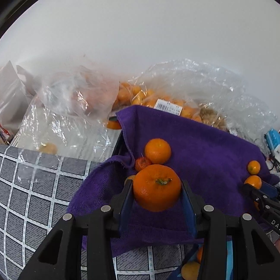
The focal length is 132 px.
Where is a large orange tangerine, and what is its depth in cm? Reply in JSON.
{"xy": [157, 186], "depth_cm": 9.5}
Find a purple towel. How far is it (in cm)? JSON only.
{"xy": [202, 155], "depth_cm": 24.0}
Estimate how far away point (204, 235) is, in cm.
6.0
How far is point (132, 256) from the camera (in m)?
0.111
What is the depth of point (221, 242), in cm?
4.5
